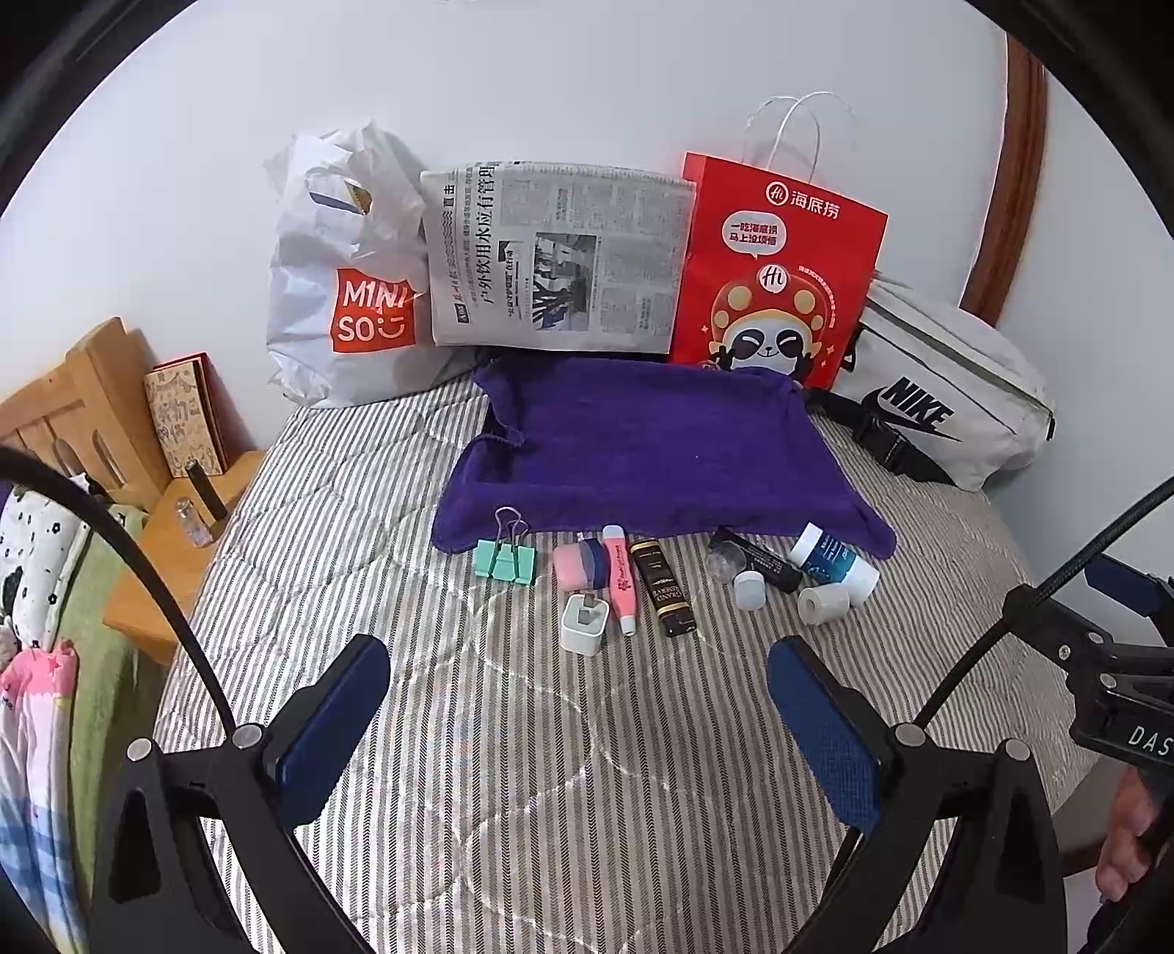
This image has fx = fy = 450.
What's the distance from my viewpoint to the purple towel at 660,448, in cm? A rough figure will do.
Roughly 42 cm.
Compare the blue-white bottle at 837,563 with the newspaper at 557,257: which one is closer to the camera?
The blue-white bottle is closest.
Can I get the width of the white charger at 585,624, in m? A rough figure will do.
Somewhere near 0.03 m.
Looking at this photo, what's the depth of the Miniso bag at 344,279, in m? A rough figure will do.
Close to 0.34 m.
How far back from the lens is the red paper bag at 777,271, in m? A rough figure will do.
0.40 m.
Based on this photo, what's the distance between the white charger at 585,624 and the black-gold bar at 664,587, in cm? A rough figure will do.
They're about 7 cm apart.
